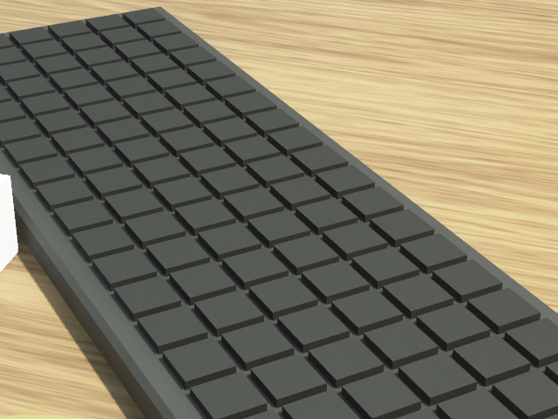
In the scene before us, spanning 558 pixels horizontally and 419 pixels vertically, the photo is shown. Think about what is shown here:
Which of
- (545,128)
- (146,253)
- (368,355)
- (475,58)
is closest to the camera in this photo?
(368,355)

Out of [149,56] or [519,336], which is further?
[149,56]

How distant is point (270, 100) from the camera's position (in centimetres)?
51.0

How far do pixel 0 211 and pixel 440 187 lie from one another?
0.563ft

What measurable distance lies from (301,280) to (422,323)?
0.04 m

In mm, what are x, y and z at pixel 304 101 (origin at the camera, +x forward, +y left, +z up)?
(551, -12, 48)

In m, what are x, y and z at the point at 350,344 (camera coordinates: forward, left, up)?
(0.360, -0.021, -0.040)

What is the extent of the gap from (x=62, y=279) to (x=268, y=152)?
10.5 cm

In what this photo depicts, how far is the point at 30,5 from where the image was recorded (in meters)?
0.66

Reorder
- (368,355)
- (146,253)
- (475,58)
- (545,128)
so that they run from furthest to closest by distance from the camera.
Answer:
(475,58) > (545,128) > (146,253) > (368,355)

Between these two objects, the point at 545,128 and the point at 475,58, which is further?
the point at 475,58

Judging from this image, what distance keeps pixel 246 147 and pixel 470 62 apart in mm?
167

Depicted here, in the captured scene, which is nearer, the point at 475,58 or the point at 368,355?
the point at 368,355

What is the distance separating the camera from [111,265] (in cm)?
39.6

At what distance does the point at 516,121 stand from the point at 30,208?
0.722ft

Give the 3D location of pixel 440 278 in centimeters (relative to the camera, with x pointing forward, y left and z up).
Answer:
(39.2, -5.2, -2.2)

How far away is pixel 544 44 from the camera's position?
61.5cm

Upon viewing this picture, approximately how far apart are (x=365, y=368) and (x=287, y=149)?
141 millimetres

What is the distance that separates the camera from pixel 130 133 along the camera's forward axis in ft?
1.58

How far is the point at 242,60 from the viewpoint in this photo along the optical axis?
23.29 inches

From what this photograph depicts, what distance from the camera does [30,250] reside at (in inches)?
16.98

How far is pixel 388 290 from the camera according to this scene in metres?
0.39

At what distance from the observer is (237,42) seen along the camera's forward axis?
61.2 centimetres
